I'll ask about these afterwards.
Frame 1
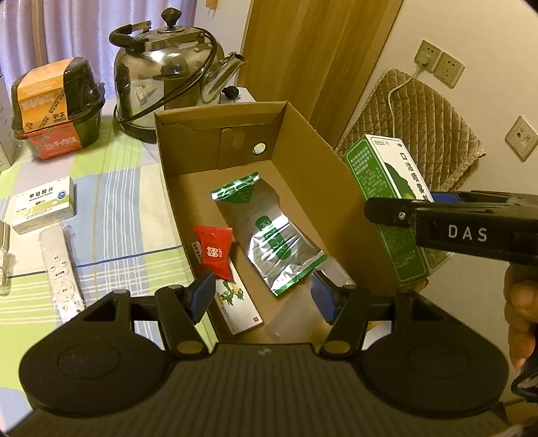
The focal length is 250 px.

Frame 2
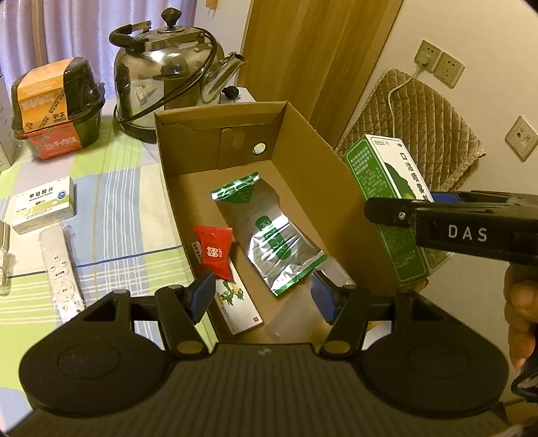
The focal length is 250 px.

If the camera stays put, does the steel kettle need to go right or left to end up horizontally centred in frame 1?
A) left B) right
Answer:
B
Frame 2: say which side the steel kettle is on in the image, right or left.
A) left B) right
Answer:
A
